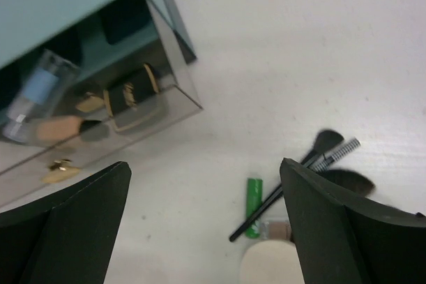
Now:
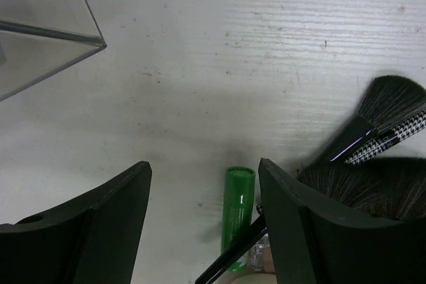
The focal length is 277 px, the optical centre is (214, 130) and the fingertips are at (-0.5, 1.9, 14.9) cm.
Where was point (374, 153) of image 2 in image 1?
[322, 167]
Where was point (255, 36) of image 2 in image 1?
[261, 116]
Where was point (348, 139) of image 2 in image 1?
[309, 160]
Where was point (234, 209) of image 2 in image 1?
[252, 197]
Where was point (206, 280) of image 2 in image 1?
[235, 235]
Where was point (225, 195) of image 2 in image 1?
[247, 190]
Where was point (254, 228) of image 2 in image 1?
[263, 207]
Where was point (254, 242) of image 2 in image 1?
[263, 217]
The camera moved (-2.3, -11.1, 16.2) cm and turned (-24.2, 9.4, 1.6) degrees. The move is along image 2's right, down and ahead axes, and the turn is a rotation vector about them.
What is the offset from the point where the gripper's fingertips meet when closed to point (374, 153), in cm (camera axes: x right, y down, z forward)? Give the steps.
Same point in image 1: (322, 167)
Lens distortion: small
Corrected for the turn = (322, 167) rotated by (24.2, -9.4, -1.6) degrees = (274, 46)
Shift in y = 46 - 153 = -107 px
Pixels from centre = 46 - 130 = -84 px
Depth = (focal length · move down - pixels from centre · move ahead) / shift = (277 · (-11.1) - (-84) · 16.2) / (-107) = (-3074.7 - (-1360.8)) / (-107) = -1713.9 / (-107) = 16.0 cm
Right of the camera ≈ 9.4 cm
Down from the camera ≈ 1.3 cm
From the fingertips = (right, down, depth) - fingertips = (9.4, 1.3, 16.0) - (-0.5, 1.9, 14.9) = (9.9, -0.6, 1.1) cm
Between the fingers? no
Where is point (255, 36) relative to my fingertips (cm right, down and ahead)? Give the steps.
Same point in image 1: (261, 116)
Lens distortion: small
Corrected for the turn = (261, 116) rotated by (24.2, -9.4, -1.6) degrees = (215, -12)
Shift in y = -12 - 36 = -48 px
Pixels from centre = -12 - 130 = -142 px
Depth = (focal length · move down - pixels from centre · move ahead) / shift = (277 · (-11.1) - (-142) · 16.2) / (-48) = (-3074.7 - (-2300.4)) / (-48) = -774.3 / (-48) = 16.1 cm
Right of the camera = (x - centre x) · depth / focal length = (255 - 214) · 16.1 / 277 = 2.4 cm
Down from the camera = (y - centre y) · depth / focal length = (36 - 130) · 16.1 / 277 = -5.5 cm
From the fingertips = (right, down, depth) - fingertips = (2.4, -5.5, 16.1) - (-0.5, 1.9, 14.9) = (2.9, -7.4, 1.2) cm
Between the fingers? no
